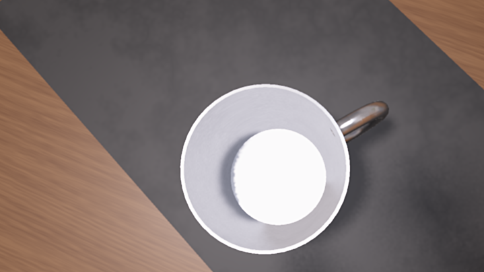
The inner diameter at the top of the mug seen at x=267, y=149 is 85 millimeters.
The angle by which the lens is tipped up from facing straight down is 12 degrees.
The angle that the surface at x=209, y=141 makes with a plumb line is 5 degrees.
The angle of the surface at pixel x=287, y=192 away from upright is 90 degrees.
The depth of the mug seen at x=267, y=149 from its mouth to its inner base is 95 millimeters.
